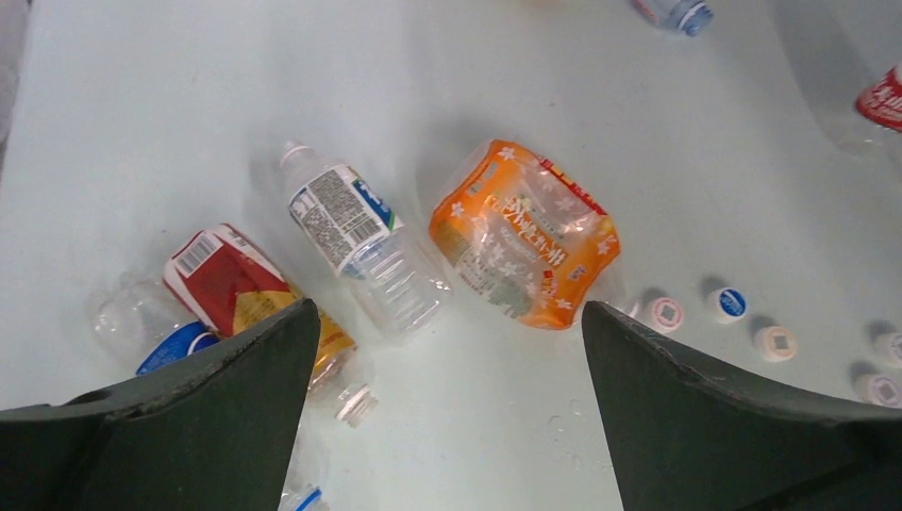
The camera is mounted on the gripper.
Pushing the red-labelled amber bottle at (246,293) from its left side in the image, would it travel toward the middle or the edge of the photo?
the middle
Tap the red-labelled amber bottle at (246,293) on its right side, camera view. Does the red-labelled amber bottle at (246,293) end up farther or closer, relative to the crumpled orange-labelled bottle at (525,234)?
farther
